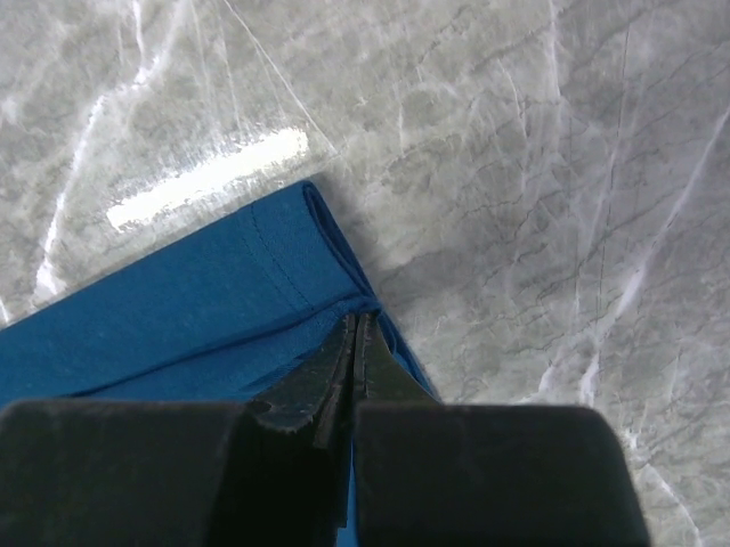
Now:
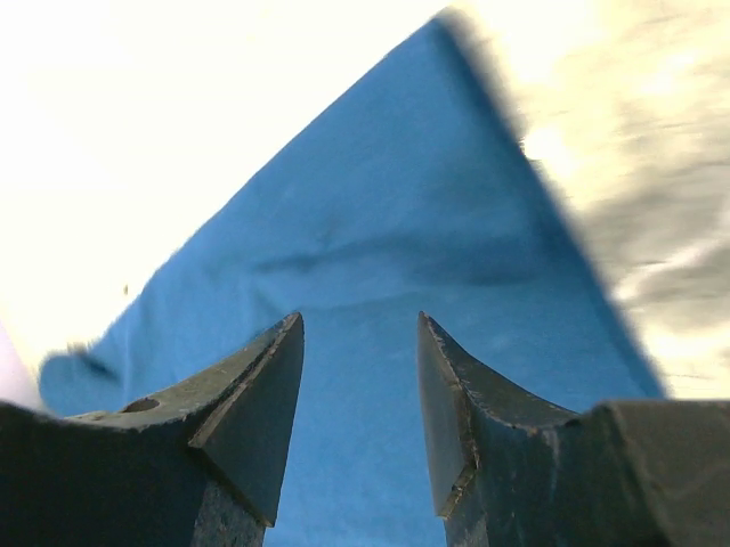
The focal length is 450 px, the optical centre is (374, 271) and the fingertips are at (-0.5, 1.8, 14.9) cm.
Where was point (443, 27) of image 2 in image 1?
[311, 188]
